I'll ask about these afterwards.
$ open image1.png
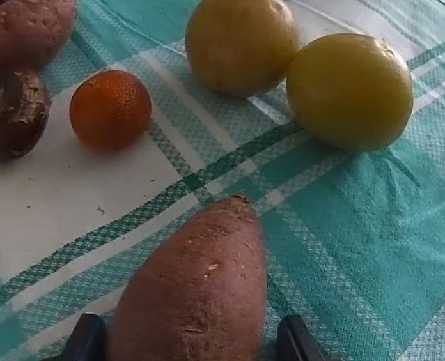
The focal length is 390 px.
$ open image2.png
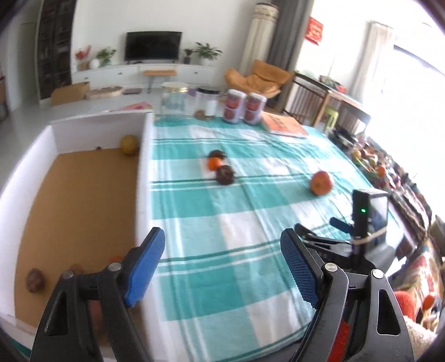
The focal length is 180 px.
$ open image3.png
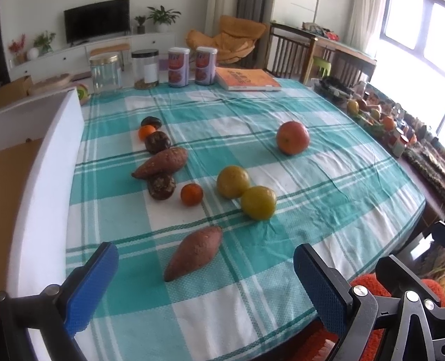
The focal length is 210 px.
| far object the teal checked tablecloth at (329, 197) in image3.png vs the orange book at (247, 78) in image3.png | the orange book |
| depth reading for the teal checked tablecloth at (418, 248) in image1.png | 141 mm |
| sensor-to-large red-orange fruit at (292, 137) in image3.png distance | 397 mm |
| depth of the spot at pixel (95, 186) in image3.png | 304 mm |
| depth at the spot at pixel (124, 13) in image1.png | 211 mm |
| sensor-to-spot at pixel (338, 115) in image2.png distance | 2842 mm |
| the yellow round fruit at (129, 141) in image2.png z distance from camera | 381 mm |
